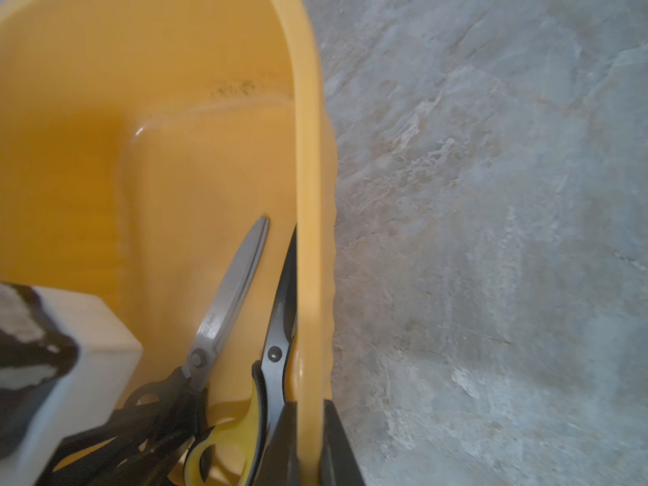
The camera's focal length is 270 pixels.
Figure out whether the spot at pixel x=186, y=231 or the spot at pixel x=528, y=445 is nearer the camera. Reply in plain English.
the spot at pixel x=528, y=445
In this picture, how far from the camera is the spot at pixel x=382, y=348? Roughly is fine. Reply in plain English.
0.15 m or so.
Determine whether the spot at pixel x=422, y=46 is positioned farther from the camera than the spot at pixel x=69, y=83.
yep
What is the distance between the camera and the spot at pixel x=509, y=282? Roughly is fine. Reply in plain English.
Close to 0.15 m.
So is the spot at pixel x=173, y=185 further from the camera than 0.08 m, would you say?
yep
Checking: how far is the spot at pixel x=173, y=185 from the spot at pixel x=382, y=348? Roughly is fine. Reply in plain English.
They're about 0.15 m apart.
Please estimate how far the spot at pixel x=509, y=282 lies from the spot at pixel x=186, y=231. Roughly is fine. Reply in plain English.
They're about 0.18 m apart.
